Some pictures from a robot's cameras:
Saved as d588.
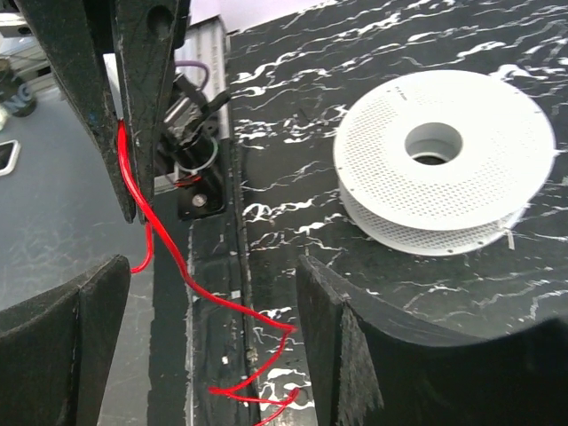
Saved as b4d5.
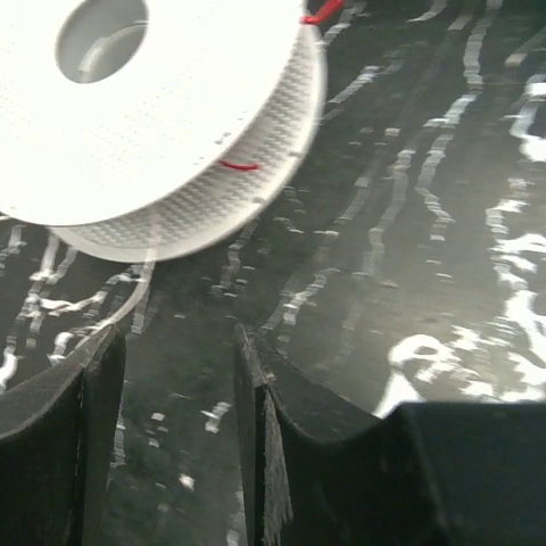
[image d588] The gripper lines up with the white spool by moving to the right.
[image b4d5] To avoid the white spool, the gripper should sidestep right.
